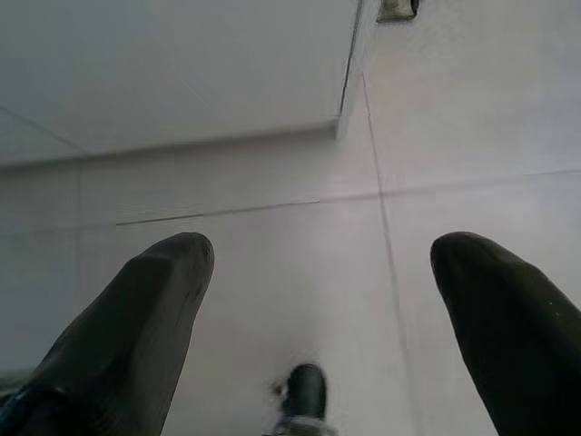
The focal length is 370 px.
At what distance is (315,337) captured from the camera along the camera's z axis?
2.037 feet

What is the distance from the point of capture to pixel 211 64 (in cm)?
43.1

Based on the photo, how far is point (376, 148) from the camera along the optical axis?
2.123ft

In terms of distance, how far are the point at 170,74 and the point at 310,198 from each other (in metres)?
0.312

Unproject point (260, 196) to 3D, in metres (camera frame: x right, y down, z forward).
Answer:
(-0.055, -0.031, 0.664)

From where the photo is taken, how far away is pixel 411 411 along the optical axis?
588mm

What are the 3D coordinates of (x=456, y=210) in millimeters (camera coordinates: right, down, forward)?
(280, -6, 622)

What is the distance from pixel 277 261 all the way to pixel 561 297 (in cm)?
58.4

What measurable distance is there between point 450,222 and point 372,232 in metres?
0.131

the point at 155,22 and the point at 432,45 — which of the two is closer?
the point at 155,22

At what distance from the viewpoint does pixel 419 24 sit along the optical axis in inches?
26.36

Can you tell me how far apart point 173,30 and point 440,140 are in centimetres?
46.9

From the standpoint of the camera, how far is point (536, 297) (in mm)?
68

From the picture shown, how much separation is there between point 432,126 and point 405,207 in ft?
0.497

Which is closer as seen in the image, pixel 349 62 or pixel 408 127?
pixel 349 62

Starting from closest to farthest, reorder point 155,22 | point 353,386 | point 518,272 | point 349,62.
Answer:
1. point 518,272
2. point 155,22
3. point 349,62
4. point 353,386

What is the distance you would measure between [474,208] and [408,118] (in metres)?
0.191

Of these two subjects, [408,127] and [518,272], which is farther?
[408,127]

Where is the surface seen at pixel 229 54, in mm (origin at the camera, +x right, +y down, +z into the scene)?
(-70, -181, 415)

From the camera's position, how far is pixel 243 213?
66.4cm

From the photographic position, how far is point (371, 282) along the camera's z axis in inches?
24.50

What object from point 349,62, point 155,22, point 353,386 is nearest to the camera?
point 155,22

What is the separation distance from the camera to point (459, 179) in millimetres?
627
